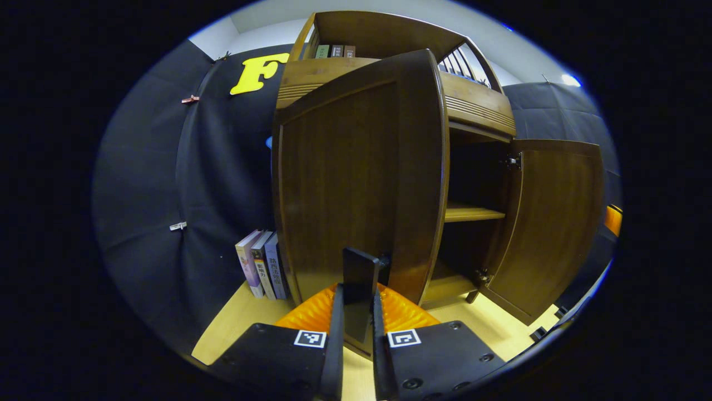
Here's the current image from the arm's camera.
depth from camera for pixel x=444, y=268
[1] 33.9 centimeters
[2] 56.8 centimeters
[2] 56.8 centimeters

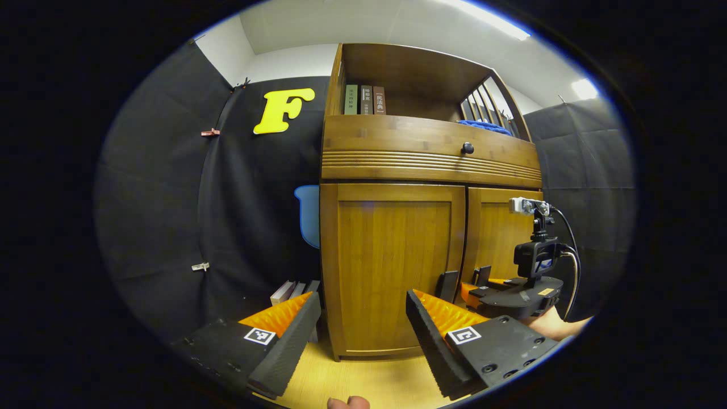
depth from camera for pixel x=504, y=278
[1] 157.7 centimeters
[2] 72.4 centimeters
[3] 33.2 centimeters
[3] 33.2 centimeters

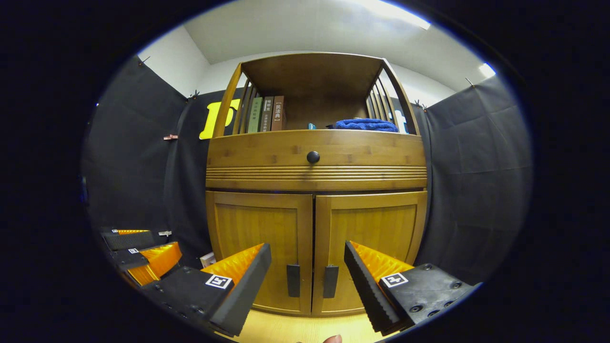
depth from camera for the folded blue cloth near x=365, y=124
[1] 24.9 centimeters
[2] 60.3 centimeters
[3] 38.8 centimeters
[3] 38.8 centimeters

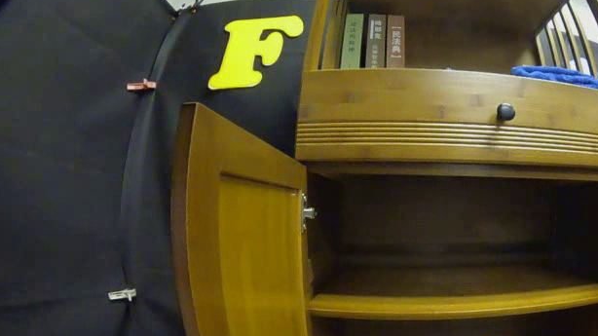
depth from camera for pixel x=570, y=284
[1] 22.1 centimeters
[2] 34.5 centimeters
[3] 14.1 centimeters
[2] 34.5 centimeters

